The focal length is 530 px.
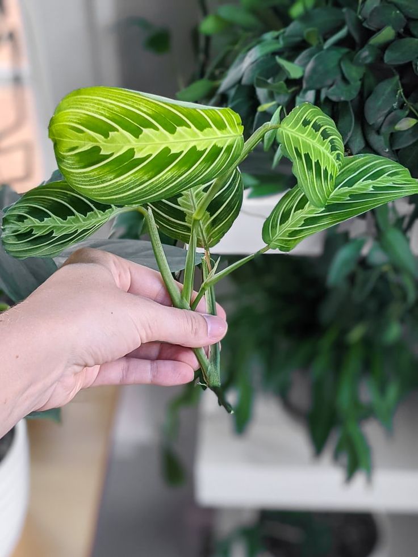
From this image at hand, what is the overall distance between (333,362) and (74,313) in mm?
526

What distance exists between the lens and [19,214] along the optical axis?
27 centimetres

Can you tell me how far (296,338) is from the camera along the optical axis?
2.55ft

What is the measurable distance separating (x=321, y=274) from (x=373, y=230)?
0.27 metres

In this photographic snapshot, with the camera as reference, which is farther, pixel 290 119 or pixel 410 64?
pixel 410 64

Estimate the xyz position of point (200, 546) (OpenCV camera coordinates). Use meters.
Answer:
(-0.02, 0.57, 1.12)

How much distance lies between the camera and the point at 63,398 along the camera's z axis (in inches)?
13.6

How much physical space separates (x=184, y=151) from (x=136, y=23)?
43cm

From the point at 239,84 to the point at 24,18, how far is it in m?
0.33

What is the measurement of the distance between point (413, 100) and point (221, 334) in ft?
0.60

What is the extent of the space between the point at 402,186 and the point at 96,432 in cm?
70

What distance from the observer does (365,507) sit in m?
0.79

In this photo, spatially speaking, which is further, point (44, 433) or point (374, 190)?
point (44, 433)

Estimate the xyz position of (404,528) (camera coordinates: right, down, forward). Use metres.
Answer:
(0.40, 0.51, 1.08)

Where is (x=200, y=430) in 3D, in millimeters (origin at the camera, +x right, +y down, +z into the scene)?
(-15, 252, 869)

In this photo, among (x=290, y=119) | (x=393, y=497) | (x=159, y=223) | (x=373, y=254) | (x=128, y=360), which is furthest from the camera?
(x=393, y=497)

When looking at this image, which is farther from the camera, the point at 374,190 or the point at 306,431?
the point at 306,431

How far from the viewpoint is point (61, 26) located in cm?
58

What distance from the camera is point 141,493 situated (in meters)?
1.15

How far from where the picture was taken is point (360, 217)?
428mm

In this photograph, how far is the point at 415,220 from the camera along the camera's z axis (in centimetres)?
40

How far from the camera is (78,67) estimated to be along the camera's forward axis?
0.60 metres

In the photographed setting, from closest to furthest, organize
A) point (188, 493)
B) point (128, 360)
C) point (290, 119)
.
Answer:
point (290, 119), point (128, 360), point (188, 493)
